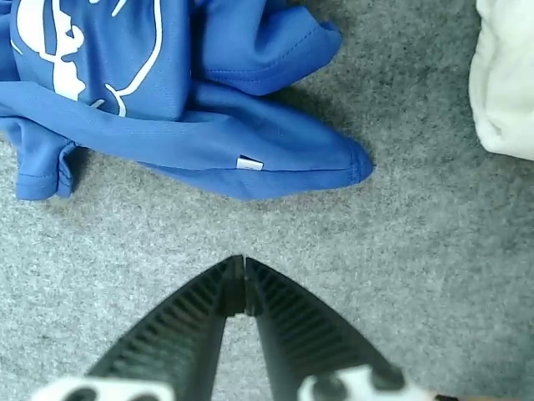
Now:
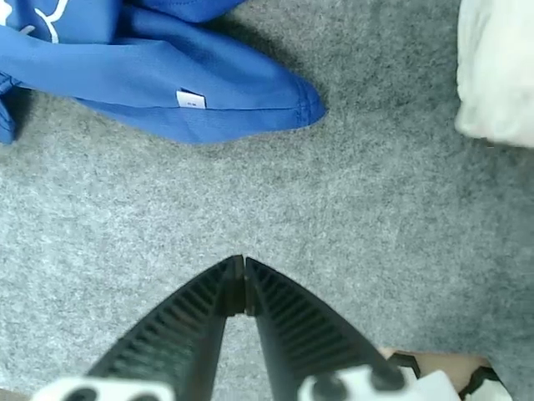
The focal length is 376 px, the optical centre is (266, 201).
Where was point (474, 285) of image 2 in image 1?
[518, 332]
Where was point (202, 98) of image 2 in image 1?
[260, 164]
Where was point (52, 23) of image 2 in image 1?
[121, 97]
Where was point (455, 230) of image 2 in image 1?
[500, 280]
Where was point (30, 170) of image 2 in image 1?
[86, 220]
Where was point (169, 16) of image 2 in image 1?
[231, 89]
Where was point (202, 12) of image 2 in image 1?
[265, 88]
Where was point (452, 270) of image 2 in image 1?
[496, 317]
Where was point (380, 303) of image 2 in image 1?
[425, 349]
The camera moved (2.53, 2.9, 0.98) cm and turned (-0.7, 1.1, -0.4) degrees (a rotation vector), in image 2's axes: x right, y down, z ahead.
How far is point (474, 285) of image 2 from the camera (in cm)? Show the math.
In image 1: (518, 332)
Lens distortion: small
With the camera's turn undone = (518, 332) rotated by (0.7, -1.1, 0.4) degrees = (506, 327)
Disparity in y = 327 - 285 = 42 px
Pixels from centre = 327 - 201 = 126 px
Depth = (focal length × move down - pixels from centre × move ahead) / disparity = (376 × 2.9 - 126 × 0.98) / 42 = (1090.4 - 123.48) / 42 = 966.92 / 42 = 23.0 cm
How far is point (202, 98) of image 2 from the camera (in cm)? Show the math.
In image 1: (260, 164)
Lens distortion: small
With the camera's turn undone = (260, 164) rotated by (0.7, -1.1, 0.4) degrees = (253, 159)
Disparity in y = 159 - 98 = 61 px
Pixels from centre = 159 - 201 = -42 px
Depth = (focal length × move down - pixels from centre × move ahead) / disparity = (376 × 2.9 - (-42) × 0.98) / 61 = (1090.4 - (-41.16)) / 61 = 1131.56 / 61 = 18.6 cm
